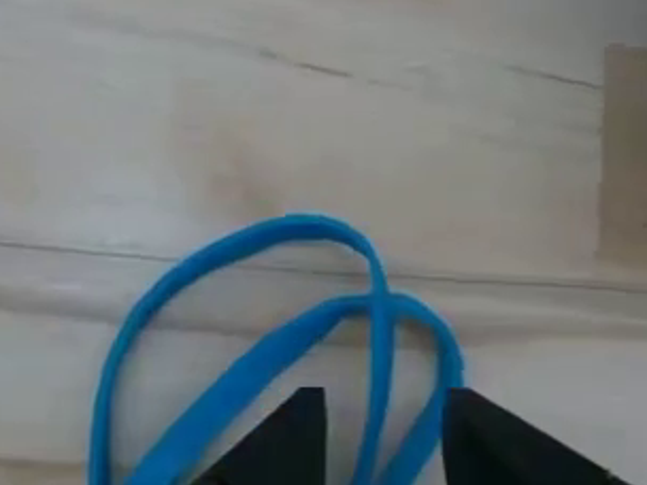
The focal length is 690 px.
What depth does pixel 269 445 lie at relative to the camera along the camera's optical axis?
81 millimetres

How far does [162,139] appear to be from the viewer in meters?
0.125

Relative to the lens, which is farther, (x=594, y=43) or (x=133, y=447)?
(x=594, y=43)

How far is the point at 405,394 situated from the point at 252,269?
35mm

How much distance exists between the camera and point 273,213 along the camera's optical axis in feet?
0.407

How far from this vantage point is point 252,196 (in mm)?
124

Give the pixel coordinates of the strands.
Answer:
(384, 390)

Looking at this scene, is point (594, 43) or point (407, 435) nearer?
point (407, 435)

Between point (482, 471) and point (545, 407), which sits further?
point (545, 407)

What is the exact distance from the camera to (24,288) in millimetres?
117

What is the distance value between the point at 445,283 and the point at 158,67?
0.065m

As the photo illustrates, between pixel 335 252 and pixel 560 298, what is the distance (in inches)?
1.67

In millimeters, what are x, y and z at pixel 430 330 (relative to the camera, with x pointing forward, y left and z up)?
(122, -19, -16)

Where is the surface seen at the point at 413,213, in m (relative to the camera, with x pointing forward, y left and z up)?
(0.127, -0.016, 0.005)

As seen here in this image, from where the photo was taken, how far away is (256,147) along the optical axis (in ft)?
0.414

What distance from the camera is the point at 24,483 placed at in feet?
0.361

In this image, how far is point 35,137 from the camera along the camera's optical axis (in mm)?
122
